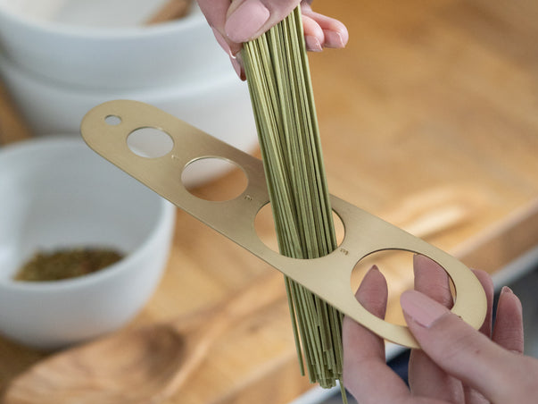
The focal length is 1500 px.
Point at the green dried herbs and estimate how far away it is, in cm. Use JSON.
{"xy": [66, 264], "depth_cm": 95.5}
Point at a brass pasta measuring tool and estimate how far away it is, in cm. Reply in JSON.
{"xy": [252, 198], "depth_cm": 61.0}
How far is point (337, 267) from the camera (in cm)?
59.1
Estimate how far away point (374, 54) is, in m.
1.17
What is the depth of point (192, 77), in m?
0.96
